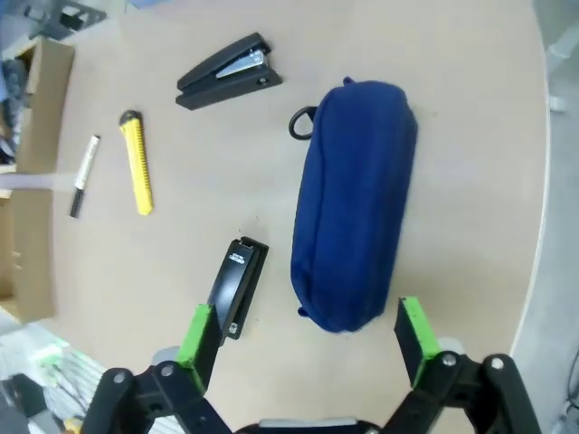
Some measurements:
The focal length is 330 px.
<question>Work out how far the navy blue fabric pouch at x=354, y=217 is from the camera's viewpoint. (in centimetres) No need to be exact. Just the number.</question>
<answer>24</answer>
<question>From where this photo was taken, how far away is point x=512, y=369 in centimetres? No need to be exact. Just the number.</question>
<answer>8</answer>
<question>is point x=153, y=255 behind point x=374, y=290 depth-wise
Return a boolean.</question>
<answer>true</answer>
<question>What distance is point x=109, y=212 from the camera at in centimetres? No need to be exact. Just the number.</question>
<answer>42</answer>
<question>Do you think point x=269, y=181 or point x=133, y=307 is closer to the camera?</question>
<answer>point x=269, y=181</answer>
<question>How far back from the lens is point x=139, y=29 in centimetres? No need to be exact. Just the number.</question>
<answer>40</answer>
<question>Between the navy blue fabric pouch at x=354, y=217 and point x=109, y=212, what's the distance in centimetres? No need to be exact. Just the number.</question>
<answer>36</answer>
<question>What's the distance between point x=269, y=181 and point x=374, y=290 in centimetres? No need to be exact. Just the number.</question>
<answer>16</answer>
